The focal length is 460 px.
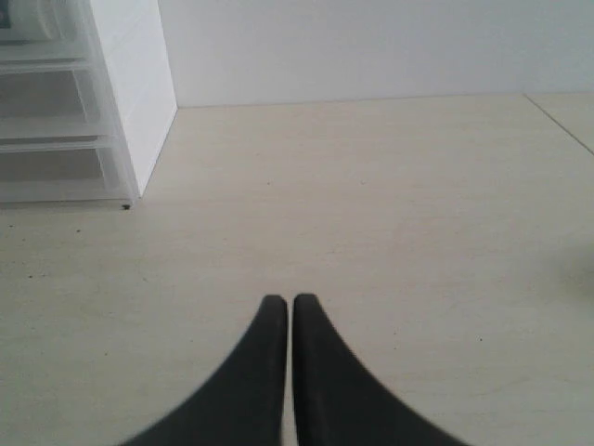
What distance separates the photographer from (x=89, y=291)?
37.4 centimetres

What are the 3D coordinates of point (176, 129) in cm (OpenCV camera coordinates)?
(-15.9, -9.9, 61.5)

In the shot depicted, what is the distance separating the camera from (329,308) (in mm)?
351

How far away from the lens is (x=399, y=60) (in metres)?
0.640

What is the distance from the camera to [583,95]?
664mm

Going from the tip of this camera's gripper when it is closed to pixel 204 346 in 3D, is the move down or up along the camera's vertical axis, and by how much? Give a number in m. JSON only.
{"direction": "down", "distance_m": 0.069}

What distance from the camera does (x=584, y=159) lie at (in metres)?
0.518

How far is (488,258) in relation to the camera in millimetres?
391

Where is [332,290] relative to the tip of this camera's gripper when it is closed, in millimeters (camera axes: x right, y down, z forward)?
(30, 37, 245)

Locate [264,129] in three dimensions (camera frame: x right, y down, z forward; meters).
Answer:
(-0.041, -0.098, 0.607)

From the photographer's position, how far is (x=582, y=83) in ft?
2.185

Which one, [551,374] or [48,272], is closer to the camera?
[551,374]

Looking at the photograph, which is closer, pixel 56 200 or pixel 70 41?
pixel 70 41

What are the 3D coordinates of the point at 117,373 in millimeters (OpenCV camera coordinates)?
(-120, 114, 310)

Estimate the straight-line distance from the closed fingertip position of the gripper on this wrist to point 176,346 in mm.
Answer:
234

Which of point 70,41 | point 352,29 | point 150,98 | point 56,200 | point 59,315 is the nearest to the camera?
point 59,315

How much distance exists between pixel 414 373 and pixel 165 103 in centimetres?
46.1

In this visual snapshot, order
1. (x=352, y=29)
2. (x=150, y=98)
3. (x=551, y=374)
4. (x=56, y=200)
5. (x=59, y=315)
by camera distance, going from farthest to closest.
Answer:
(x=352, y=29) > (x=150, y=98) > (x=56, y=200) > (x=59, y=315) > (x=551, y=374)

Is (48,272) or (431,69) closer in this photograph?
(48,272)

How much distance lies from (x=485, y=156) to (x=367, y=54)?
0.219 metres

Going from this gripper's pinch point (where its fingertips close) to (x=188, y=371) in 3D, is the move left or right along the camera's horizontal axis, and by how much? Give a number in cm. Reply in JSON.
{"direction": "left", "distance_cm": 7.1}

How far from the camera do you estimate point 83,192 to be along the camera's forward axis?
47.0 cm

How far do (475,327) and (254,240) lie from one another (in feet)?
0.647

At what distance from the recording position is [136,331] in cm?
33.9

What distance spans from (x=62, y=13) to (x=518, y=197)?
44.4 cm

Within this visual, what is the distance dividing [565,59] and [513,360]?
509 millimetres

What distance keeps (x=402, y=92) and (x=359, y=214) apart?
293 millimetres
